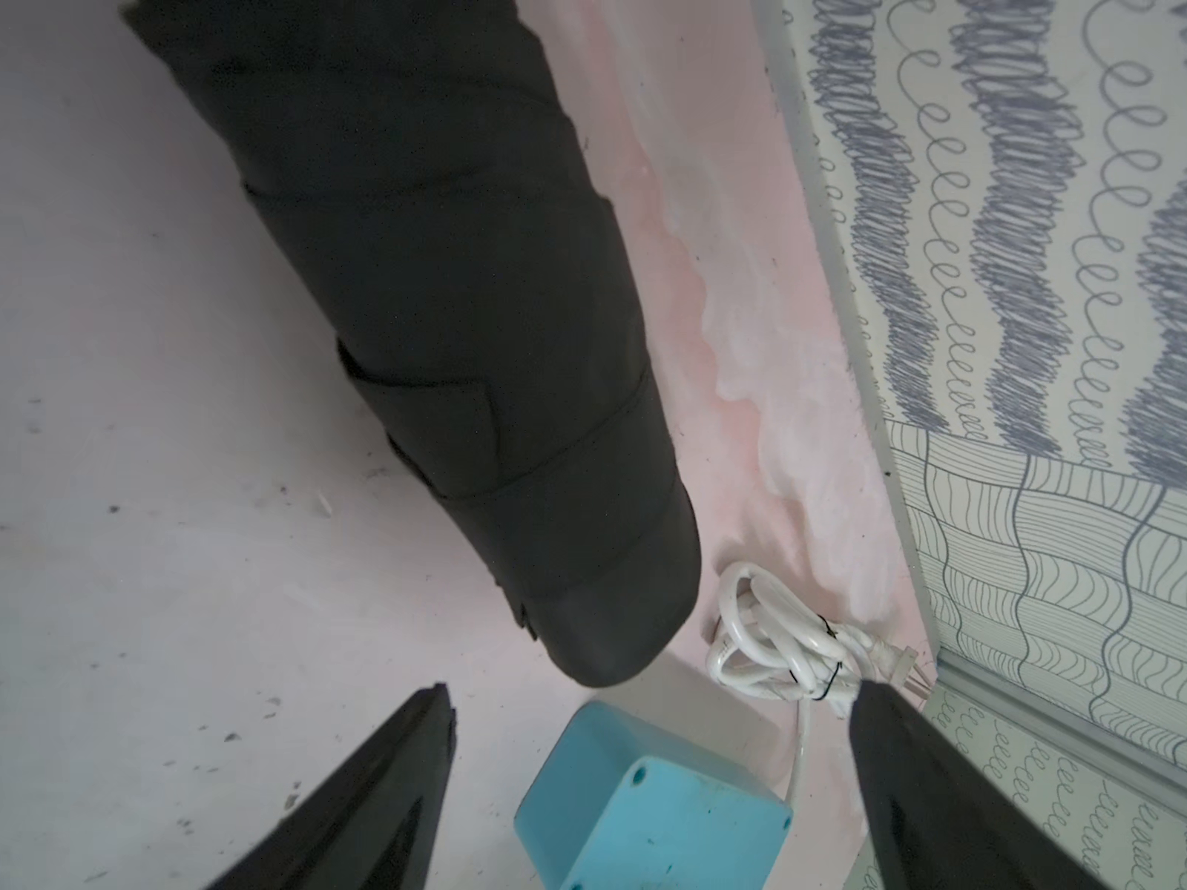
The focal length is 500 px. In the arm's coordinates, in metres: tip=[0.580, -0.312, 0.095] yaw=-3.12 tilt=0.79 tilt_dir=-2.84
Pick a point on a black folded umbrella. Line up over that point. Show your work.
Black folded umbrella: pixel (451, 309)
Where the gripper would land: (562, 638)
Offset right in the image ≈ -0.018 m
Offset up in the image ≈ 0.070 m
Image right, in the arm's axes = (cos(yaw), sin(yaw)) = (cos(-3.12), sin(-3.12)) = (-1.000, -0.022)
Image up, in the arm's axes = (-sin(yaw), cos(yaw)) = (0.022, -1.000)
Move = offset right × image right + offset up × image up = -0.018 × (-1.000, -0.022) + 0.070 × (0.022, -1.000) = (0.020, -0.070) m
New position = tip + move = (0.580, -0.312) + (0.020, -0.070) = (0.600, -0.382) m
Distance to move = √(0.020² + (-0.070)²) = 0.073 m
Lined up before the move (within 0.02 m)? 0.073 ≥ 0.02, so no
